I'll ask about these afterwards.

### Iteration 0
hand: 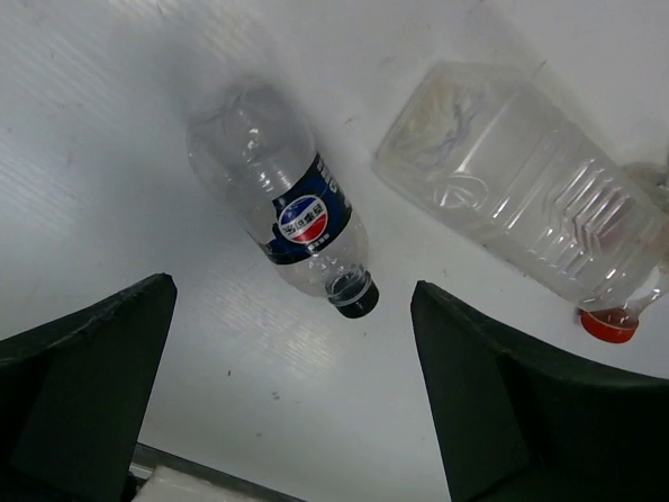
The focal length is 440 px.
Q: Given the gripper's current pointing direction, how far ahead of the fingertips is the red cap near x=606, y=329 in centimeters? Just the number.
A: 9.4
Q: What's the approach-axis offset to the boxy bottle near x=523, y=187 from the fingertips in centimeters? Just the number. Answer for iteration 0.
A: 8.1

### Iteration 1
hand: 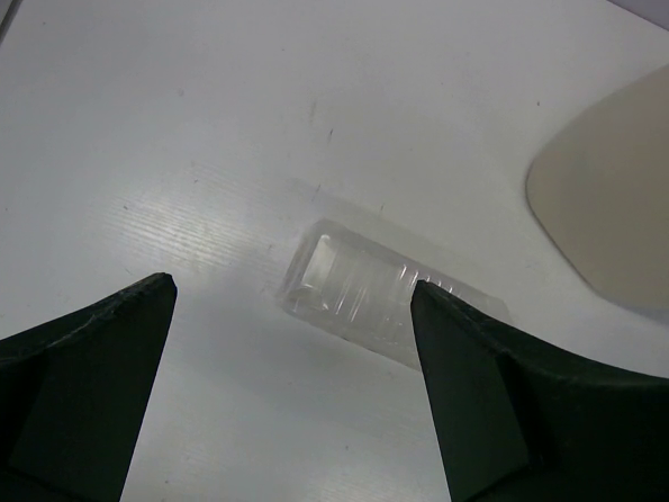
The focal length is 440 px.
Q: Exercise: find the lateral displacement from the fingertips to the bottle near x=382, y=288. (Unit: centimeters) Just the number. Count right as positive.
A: +7.4
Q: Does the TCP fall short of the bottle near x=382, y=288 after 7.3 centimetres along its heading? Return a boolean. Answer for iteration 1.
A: True
